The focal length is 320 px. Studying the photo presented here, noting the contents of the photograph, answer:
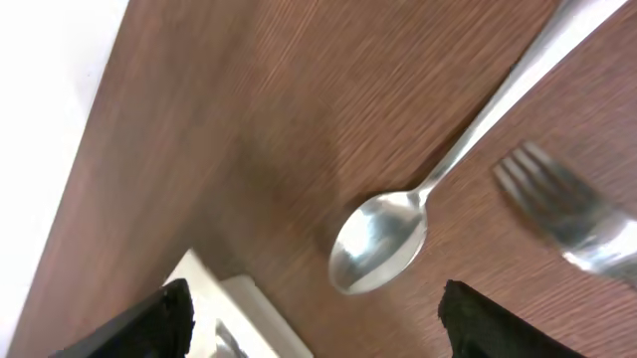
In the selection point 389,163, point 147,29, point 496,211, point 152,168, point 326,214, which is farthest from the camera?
point 152,168

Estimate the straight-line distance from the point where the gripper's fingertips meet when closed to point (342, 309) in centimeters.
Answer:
12.8

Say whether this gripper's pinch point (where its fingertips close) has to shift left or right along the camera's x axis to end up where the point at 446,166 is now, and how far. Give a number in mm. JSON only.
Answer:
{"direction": "right", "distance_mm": 67}

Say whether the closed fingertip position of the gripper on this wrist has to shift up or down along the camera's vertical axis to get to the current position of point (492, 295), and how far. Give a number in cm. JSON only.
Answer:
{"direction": "down", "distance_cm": 2.7}

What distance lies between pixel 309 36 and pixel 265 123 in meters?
0.061

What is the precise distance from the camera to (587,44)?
0.430 ft

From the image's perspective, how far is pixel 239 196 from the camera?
9.22 inches

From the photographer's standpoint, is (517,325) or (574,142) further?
(574,142)

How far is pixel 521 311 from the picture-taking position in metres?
0.161

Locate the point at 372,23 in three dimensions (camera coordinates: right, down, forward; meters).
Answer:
(0.030, -0.082, 0.170)

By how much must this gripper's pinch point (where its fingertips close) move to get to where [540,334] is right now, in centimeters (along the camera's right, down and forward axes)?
(4.5, -0.4, -3.1)

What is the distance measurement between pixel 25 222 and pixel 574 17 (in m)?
0.485

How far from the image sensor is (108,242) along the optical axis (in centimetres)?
32.6

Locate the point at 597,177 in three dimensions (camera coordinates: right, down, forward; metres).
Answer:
(0.121, 0.000, 0.137)

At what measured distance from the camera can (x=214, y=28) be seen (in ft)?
0.716

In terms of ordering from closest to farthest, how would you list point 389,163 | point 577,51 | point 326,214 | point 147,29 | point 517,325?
point 517,325 < point 577,51 < point 389,163 < point 326,214 < point 147,29

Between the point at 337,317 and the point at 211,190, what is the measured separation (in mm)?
130

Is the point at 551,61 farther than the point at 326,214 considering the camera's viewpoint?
No

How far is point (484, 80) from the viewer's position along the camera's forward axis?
15.1 centimetres

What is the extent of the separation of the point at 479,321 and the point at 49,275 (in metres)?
0.508

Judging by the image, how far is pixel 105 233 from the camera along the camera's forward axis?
1.069ft

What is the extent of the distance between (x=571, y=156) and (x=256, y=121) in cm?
17.2

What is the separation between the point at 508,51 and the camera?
144mm

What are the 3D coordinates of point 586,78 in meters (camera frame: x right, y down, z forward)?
(0.113, -0.042, 0.133)

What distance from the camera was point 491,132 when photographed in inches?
6.03

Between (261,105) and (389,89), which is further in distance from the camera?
(261,105)

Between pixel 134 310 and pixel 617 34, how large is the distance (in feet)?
0.621
